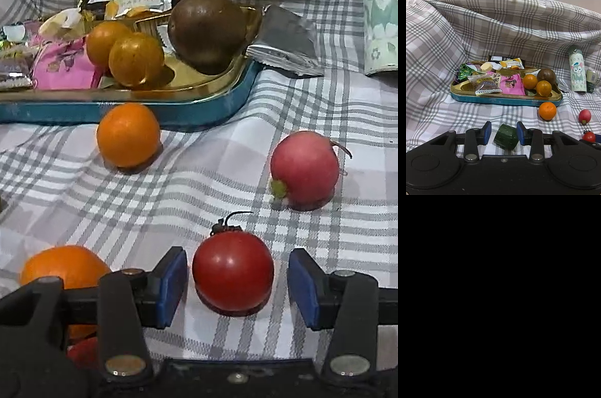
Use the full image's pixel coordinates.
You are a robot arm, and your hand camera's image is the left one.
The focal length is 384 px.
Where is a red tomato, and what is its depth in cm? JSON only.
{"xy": [232, 270], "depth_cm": 14.6}
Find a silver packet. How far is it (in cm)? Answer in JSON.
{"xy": [289, 42], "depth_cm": 31.3}
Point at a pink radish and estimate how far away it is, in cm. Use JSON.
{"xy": [304, 171], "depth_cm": 18.7}
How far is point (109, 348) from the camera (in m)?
0.06
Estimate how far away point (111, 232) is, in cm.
19.3
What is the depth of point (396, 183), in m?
0.21
